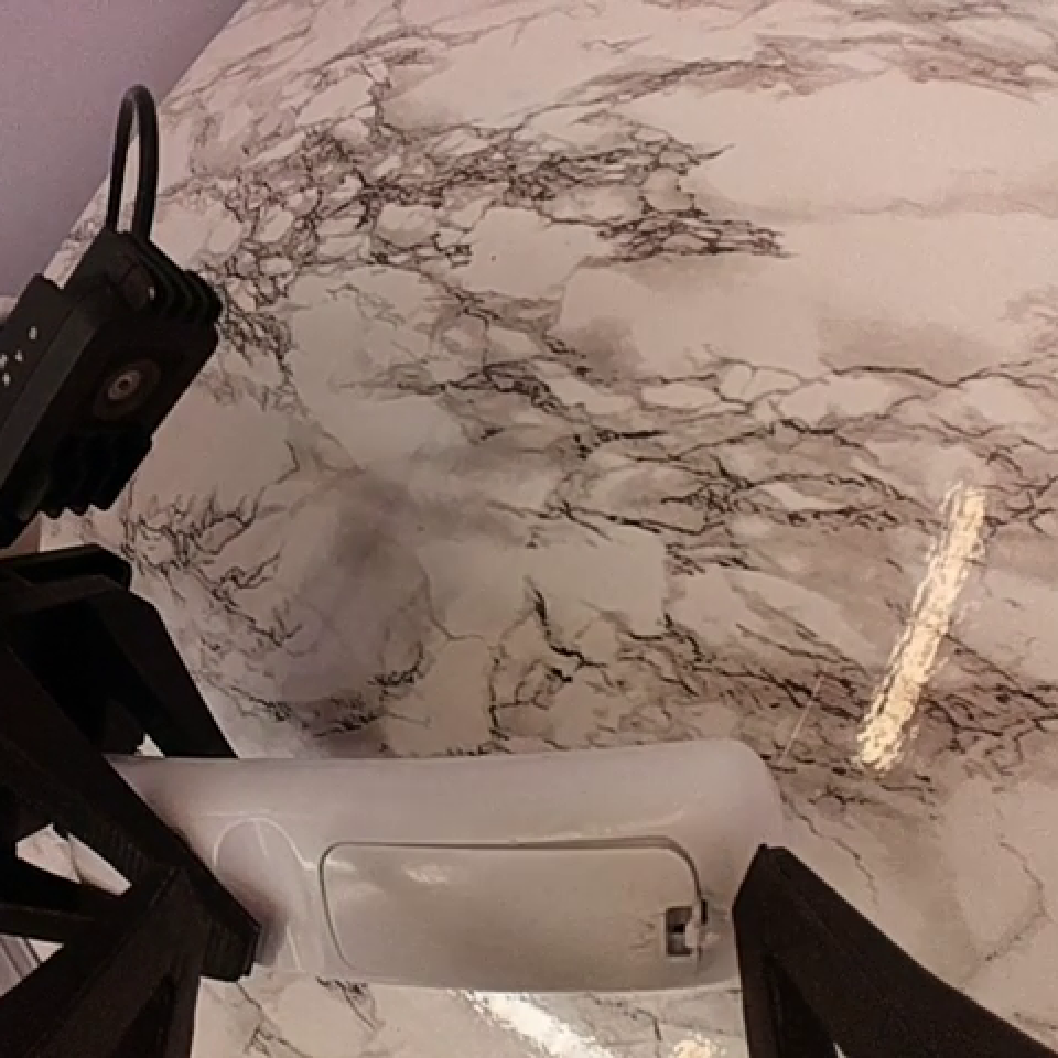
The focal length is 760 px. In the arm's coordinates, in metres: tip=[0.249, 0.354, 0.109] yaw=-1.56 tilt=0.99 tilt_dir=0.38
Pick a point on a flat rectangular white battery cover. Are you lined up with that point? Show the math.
Flat rectangular white battery cover: pixel (505, 882)
Where the gripper would land if lowered vertically: (518, 896)
Gap right in the picture ~ -0.002 m
Gap up in the picture ~ 0.002 m
Picture right, in the arm's axes = (cos(yaw), sin(yaw)) = (cos(-1.56), sin(-1.56)) = (0.011, -1.000)
Picture up, in the arm's axes = (-sin(yaw), cos(yaw)) = (1.000, 0.011)
Move = gap right * picture right + gap up * picture up = -0.002 * (0.011, -1.000) + 0.002 * (1.000, 0.011) = (0.002, 0.002) m
Goal = tip + move = (0.249, 0.354) + (0.002, 0.002) = (0.251, 0.356) m
Length of the move = sqrt(0.002**2 + 0.002**2) = 0.003 m
Lined up (within 0.02 m)? 0.003 < 0.02, so yes
